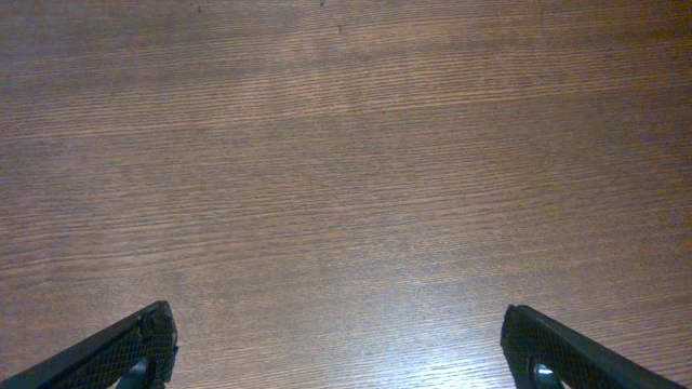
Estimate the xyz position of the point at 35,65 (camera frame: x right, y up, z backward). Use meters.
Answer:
(-0.229, 0.095, -0.258)

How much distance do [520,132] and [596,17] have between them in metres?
0.13

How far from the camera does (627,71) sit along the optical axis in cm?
30.9

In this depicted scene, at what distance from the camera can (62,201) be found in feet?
0.83

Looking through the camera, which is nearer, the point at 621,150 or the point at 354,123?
the point at 354,123

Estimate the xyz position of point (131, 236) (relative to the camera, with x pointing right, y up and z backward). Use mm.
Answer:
(-155, -32, -256)

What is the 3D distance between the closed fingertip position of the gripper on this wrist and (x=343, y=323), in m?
0.18

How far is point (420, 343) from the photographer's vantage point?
10.70 inches

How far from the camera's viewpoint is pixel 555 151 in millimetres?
296

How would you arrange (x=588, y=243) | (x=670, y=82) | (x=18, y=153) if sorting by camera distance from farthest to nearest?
1. (x=670, y=82)
2. (x=588, y=243)
3. (x=18, y=153)

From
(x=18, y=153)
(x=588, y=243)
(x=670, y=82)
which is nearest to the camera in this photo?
(x=18, y=153)

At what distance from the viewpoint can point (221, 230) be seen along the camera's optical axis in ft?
0.86

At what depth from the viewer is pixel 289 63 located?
0.912 ft

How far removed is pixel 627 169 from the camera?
0.30 meters

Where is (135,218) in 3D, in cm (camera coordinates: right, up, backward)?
(-15.3, -1.9, -25.7)

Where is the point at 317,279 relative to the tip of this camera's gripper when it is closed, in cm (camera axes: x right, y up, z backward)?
(-1.9, -3.1, -17.3)

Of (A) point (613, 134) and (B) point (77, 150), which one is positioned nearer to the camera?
(B) point (77, 150)

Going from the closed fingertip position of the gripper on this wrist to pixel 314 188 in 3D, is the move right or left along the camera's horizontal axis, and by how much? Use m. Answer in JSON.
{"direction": "left", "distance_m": 0.022}

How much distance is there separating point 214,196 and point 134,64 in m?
0.12

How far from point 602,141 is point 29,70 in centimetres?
46.2

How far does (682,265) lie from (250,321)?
36.6 centimetres

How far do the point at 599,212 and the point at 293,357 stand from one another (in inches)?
10.98

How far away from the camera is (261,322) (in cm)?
26.1

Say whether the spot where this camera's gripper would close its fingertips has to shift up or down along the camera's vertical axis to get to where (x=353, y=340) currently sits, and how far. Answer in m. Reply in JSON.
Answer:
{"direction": "down", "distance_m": 0.078}

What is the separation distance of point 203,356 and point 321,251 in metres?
0.11

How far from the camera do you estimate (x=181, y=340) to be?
0.25m
